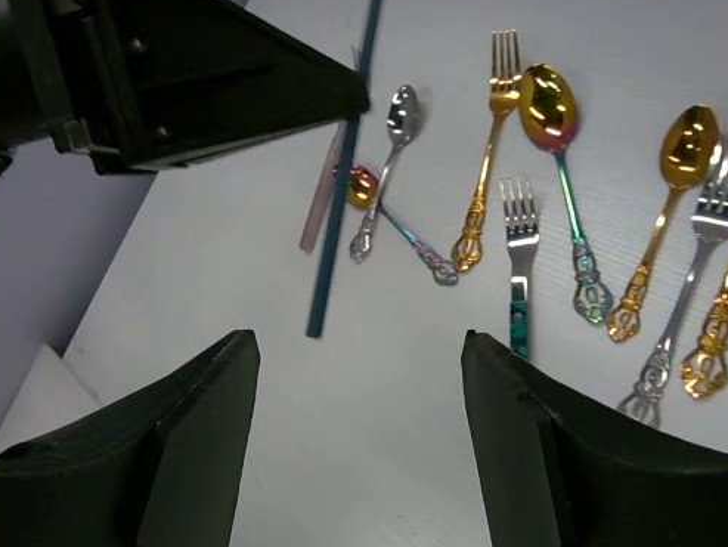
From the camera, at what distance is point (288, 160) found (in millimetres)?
606

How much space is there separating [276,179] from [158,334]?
0.705ft

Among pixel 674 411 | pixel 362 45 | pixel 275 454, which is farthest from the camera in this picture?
pixel 362 45

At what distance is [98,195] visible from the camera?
0.720 meters

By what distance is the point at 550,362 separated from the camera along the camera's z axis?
0.405 metres

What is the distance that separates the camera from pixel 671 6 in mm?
431

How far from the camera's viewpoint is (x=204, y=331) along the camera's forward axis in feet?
1.991

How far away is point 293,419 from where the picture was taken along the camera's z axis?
0.508m

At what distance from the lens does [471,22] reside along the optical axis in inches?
20.82

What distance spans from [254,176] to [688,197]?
415mm

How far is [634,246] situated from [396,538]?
0.879ft

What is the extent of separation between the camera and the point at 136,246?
0.709m

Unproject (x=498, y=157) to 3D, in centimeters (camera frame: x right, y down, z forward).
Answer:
(10.9, -9.4, 47.3)

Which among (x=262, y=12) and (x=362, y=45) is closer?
(x=362, y=45)

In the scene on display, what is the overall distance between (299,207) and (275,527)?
29.1 centimetres

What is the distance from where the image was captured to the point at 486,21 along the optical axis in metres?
0.521

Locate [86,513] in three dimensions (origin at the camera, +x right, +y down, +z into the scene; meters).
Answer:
(-0.029, 0.025, 0.059)

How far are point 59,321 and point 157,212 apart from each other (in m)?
0.202

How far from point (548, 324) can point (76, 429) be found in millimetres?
371

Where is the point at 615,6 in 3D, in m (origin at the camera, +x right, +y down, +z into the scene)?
(0.199, -0.211, 0.456)

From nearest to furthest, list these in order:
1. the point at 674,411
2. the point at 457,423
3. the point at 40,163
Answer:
the point at 674,411 < the point at 457,423 < the point at 40,163

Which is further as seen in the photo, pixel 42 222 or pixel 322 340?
pixel 42 222
